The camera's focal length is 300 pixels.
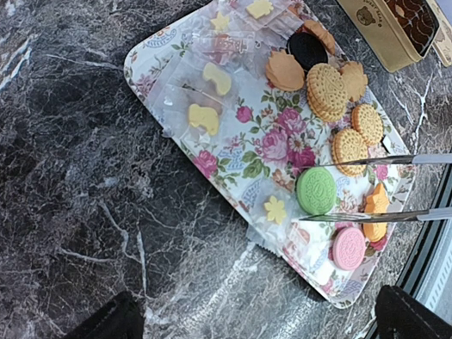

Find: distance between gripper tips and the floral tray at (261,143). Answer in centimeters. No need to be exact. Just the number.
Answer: 17
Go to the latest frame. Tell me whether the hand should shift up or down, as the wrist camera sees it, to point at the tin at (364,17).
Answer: up
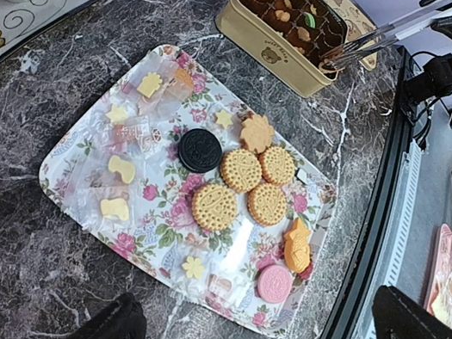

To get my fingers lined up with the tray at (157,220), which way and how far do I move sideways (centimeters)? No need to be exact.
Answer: left by 9
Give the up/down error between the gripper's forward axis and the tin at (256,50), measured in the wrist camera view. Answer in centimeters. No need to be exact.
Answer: up by 6
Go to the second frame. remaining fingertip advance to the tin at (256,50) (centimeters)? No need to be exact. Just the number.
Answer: 35
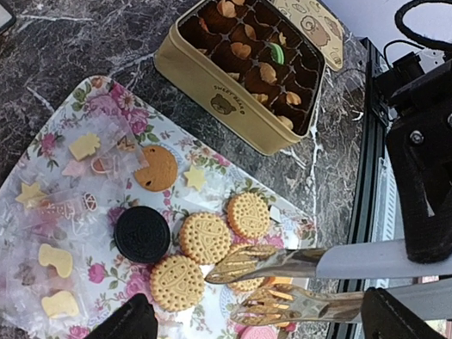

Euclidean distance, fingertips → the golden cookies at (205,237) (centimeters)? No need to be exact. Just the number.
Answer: 16
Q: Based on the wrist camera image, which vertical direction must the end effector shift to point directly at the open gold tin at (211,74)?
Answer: up
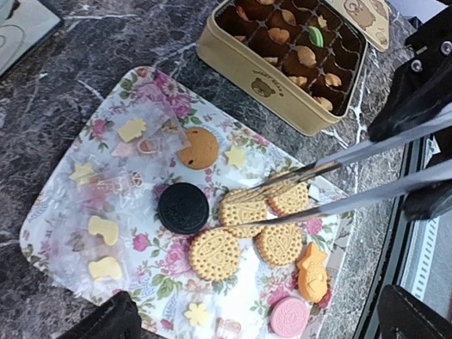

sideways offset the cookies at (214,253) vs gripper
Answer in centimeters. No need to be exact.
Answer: left by 4
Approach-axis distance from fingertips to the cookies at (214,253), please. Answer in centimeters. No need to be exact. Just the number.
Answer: 13
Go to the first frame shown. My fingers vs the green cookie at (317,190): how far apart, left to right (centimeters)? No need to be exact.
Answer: right by 5
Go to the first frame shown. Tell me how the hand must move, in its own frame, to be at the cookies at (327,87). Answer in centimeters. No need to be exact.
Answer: right by 7; up by 3; forward by 21
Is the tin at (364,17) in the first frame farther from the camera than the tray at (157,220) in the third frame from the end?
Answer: yes
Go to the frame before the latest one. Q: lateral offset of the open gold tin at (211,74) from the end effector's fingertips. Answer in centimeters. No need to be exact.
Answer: left by 4
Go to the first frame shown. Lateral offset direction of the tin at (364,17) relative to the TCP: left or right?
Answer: right
